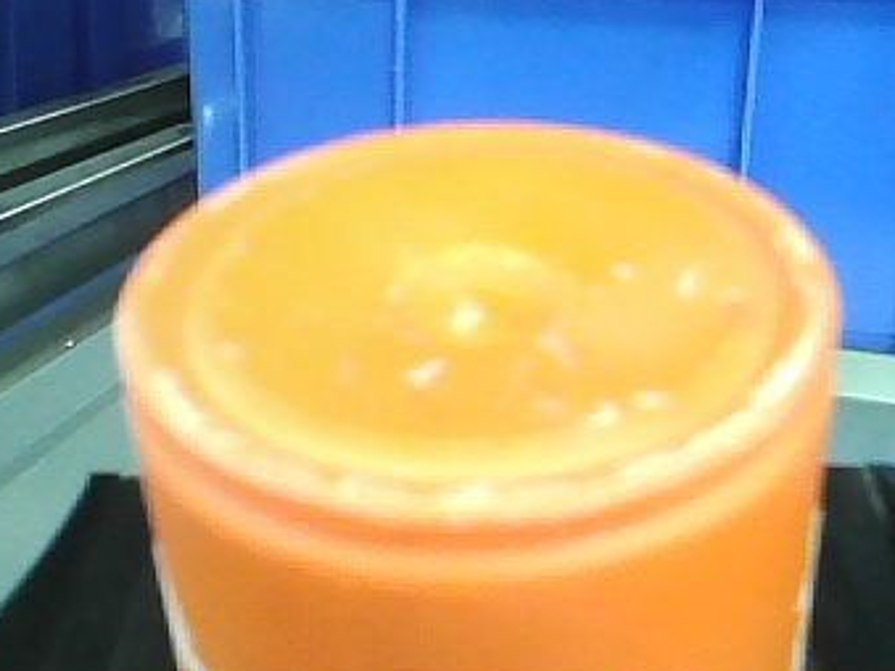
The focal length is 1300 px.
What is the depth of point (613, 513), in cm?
7.0
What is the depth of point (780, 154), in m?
0.502
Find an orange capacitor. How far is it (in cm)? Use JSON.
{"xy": [479, 405], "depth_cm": 7.5}
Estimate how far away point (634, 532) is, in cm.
7.0
